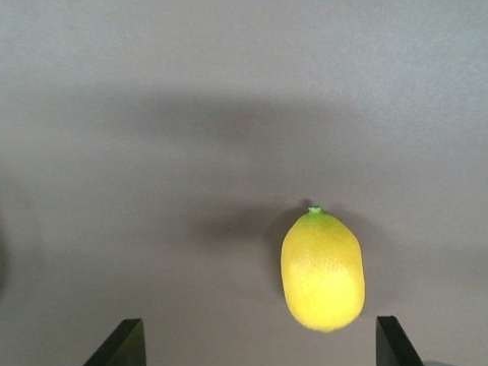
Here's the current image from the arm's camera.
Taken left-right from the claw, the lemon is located 3.4 cm right.
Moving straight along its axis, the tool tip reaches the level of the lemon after 9.0 cm.
